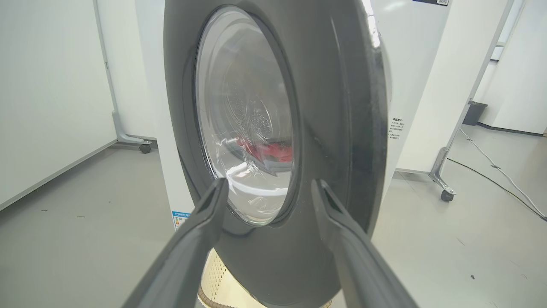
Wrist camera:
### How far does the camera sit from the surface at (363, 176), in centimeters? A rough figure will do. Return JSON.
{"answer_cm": 11}

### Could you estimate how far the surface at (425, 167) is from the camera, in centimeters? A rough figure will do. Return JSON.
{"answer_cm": 102}

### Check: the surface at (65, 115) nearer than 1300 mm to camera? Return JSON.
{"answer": true}

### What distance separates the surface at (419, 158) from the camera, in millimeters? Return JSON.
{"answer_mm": 1000}

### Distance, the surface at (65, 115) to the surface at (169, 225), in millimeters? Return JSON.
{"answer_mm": 585}

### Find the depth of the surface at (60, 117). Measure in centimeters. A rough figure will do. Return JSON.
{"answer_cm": 73}

